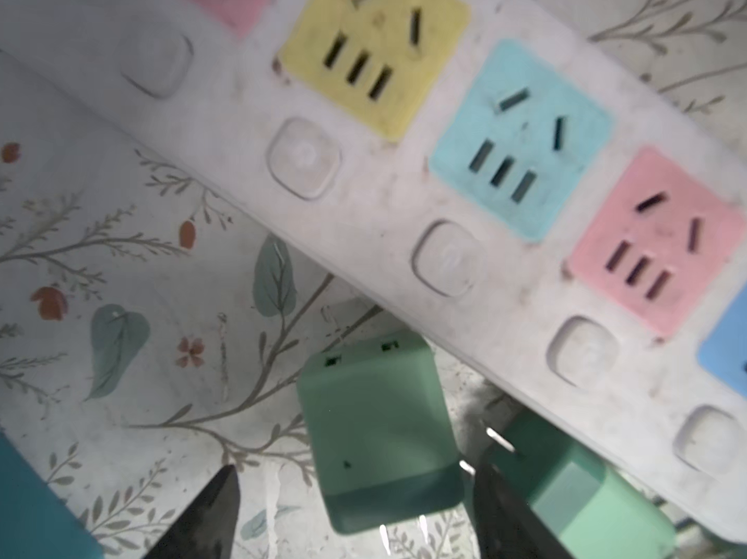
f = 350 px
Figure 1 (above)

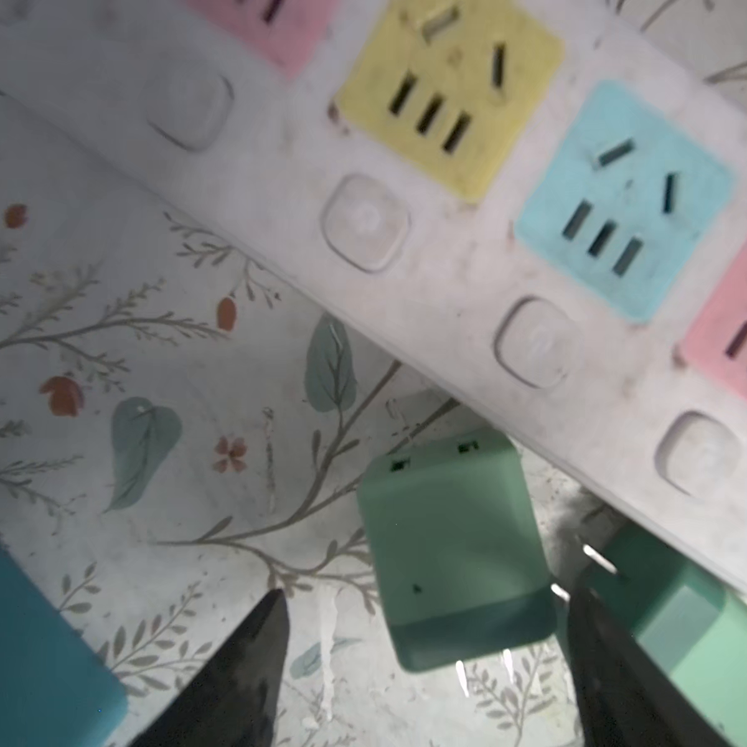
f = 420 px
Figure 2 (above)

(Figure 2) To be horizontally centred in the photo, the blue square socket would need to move left.
